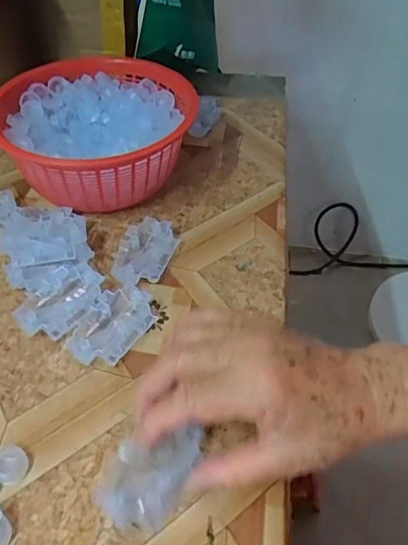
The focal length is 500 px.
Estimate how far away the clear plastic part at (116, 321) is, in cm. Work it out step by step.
Opposite edges: (145, 291), (79, 362)
True size ≈ 7.0 cm
Apparent size = sqrt((145 - 79)^2 + (362 - 291)^2) = 97 px
Depth = focal length * true size / apparent size = 500 * 7.0 / 97 = 36.1 cm
